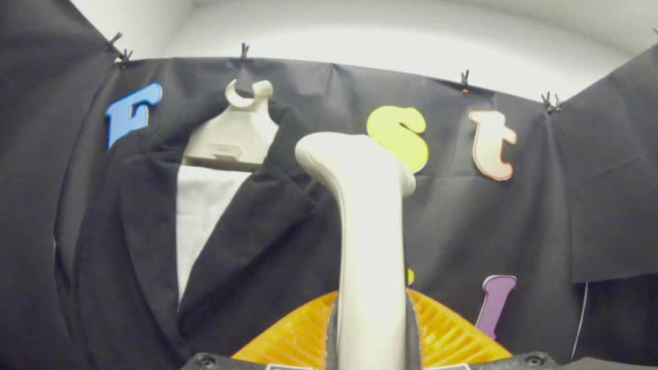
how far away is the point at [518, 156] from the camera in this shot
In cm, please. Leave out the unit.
83.1

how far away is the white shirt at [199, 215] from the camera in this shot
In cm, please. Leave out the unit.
28.0

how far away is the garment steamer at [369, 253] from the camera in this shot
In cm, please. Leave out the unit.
12.3

